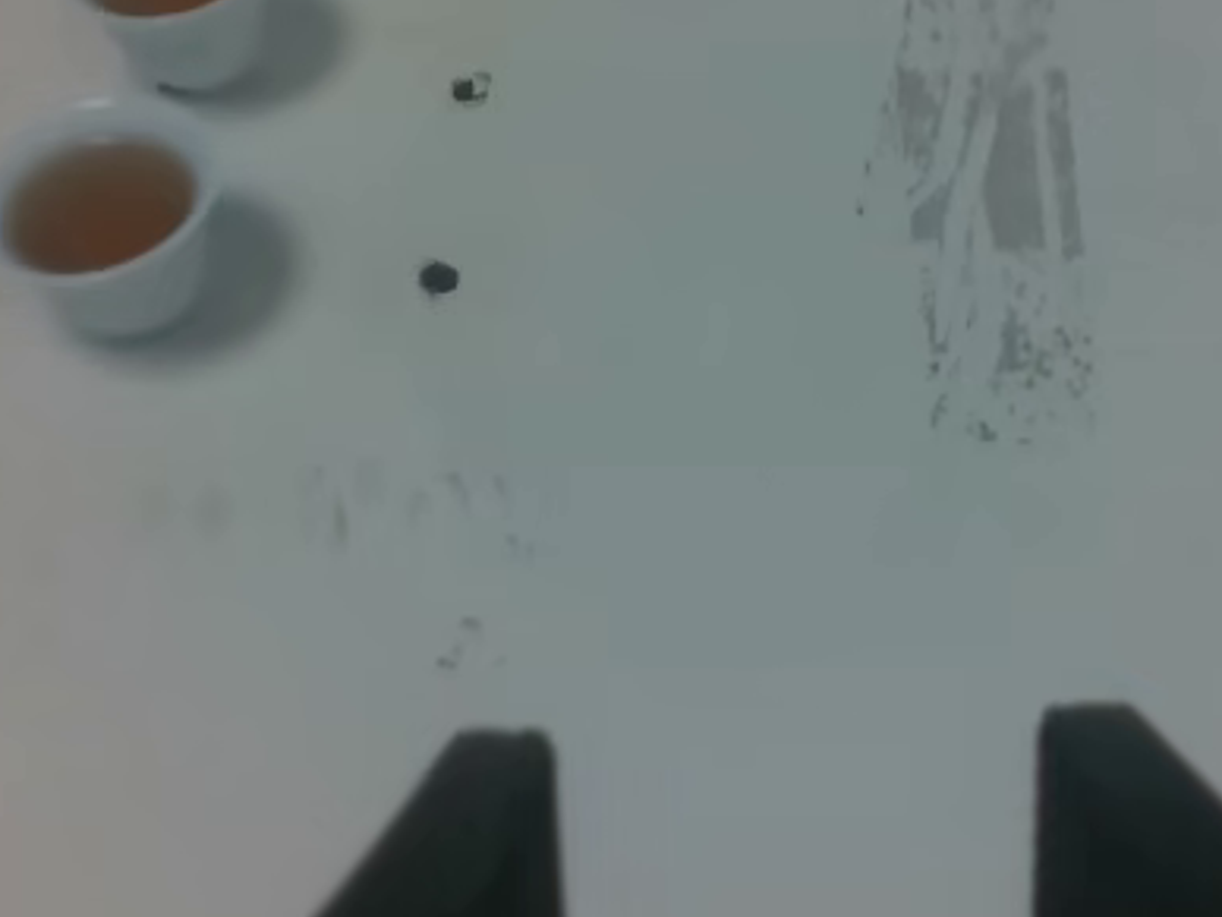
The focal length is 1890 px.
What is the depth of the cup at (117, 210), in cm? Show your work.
Actual span: about 5.5 cm
Edges: (32, 129), (198, 288)
Span in pixels = sqrt((198 - 32)^2 + (288 - 129)^2) = 230 px
Distance = focal length * actual span / span in pixels = 1890 * 5.5 / 230 = 45.2 cm
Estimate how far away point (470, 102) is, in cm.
52.2
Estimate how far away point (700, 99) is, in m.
0.520
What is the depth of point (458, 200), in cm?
49.9
